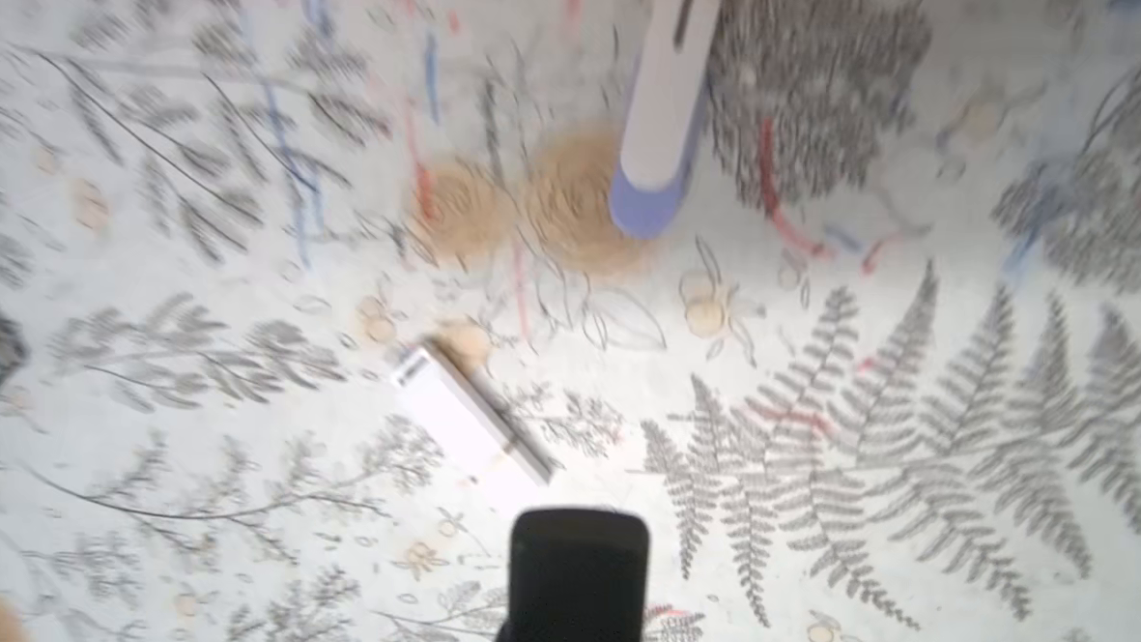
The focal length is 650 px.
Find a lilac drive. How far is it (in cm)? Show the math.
Position in the image: (661, 97)
Opposite edges: (631, 95), (699, 110)
Size in the image = √((699 - 631)² + (110 - 95)²) = 70 px
Real size ≈ 1.8 cm
Depth = focal length · real size / size in the image = 650 · 1.8 / 70 = 16.7 cm
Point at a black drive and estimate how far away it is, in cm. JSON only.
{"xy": [579, 578], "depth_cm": 8.5}
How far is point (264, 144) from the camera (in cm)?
19.4
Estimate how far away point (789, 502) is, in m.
0.192
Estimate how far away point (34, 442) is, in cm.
23.4
